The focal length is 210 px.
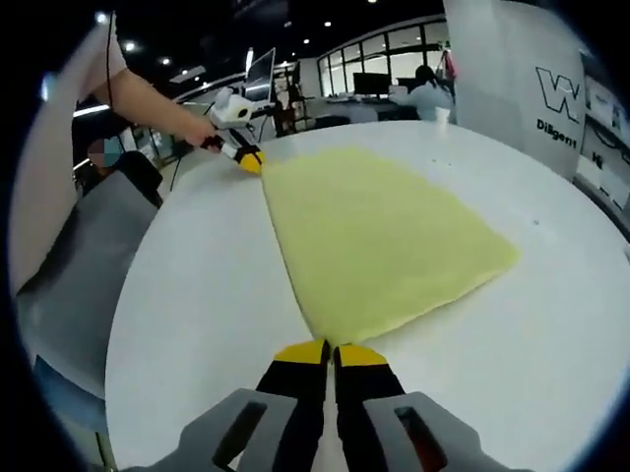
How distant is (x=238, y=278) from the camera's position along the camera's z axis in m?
0.180

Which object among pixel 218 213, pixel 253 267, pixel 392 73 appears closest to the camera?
pixel 253 267

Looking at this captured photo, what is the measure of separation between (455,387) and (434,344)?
3.6 cm

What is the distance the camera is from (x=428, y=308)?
5.13 inches

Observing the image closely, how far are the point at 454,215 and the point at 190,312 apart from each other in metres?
0.296

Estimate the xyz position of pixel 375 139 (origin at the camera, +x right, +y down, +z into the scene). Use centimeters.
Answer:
(13.0, -28.9, 49.7)

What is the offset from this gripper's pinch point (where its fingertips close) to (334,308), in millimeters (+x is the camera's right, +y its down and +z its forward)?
(-6, -11, 16)

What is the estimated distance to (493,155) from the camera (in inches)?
15.92

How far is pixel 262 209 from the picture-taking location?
26.9cm

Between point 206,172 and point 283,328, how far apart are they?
1.776 ft

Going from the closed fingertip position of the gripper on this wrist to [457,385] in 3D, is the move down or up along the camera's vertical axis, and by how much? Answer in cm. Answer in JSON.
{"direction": "down", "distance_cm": 3.3}

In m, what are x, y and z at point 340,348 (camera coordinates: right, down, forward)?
(0.007, 0.051, 0.096)

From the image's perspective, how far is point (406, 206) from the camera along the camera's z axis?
0.753 ft

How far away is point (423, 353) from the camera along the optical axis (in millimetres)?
113

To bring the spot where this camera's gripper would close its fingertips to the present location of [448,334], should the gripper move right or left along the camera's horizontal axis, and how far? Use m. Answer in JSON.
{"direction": "right", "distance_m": 0.073}

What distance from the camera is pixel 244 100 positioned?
30.5 centimetres

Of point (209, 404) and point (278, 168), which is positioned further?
point (278, 168)

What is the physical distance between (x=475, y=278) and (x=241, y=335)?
0.194 m

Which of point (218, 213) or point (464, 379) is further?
point (218, 213)

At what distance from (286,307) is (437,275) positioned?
0.400 ft

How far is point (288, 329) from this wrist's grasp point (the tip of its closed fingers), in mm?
40

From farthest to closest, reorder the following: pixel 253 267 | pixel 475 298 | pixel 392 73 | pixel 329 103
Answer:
pixel 392 73 > pixel 329 103 > pixel 253 267 > pixel 475 298

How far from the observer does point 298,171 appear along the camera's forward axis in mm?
342

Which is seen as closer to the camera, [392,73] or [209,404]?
[209,404]

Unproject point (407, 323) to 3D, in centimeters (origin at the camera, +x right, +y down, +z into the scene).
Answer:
(5.6, 5.4, 13.1)

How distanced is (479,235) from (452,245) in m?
0.047

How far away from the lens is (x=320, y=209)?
0.242 metres
